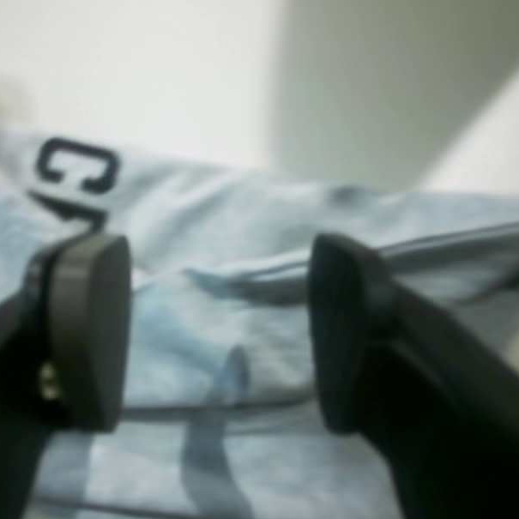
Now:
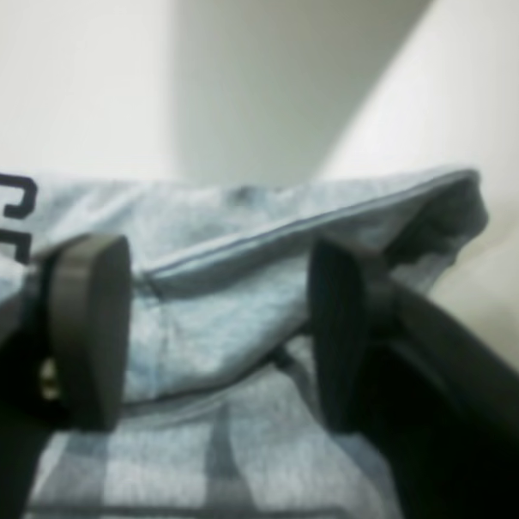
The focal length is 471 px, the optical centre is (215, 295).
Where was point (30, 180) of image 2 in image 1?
[114, 153]
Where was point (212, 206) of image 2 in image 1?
[310, 204]
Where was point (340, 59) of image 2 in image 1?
[462, 58]
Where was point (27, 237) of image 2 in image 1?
[103, 215]
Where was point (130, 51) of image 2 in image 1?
[231, 24]
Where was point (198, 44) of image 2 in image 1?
[307, 23]
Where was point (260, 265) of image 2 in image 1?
hidden
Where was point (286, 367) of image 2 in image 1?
hidden
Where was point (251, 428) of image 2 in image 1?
[329, 448]
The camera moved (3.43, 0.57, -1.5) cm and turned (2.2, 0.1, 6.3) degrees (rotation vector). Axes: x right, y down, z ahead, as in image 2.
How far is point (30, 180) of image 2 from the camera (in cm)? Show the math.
Match in image 1: (114, 153)
Lens distortion: small
Without the rotation = (114, 153) rotated by (-2.2, -0.1, -6.3) degrees = (100, 184)
Shift in x = 100 - 30 = 70 px
Pixels from centre = 100 - 215 = -115 px
Depth = (focal length * move right - pixels from centre * move ahead) / shift = (471 * 3.43 - (-115) * (-1.5)) / 70 = (1615.53 - 172.5) / 70 = 1443.03 / 70 = 20.6 cm
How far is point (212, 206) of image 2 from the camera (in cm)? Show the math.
Match in image 1: (310, 204)
Lens distortion: small
Without the rotation = (310, 204) rotated by (-2.2, -0.1, -6.3) degrees = (299, 213)
Shift in x = 299 - 212 = 87 px
Pixels from centre = 299 - 215 = 84 px
Depth = (focal length * move right - pixels from centre * move ahead) / shift = (471 * 3.43 - 84 * (-1.5)) / 87 = (1615.53 - (-126)) / 87 = 1741.53 / 87 = 20.0 cm
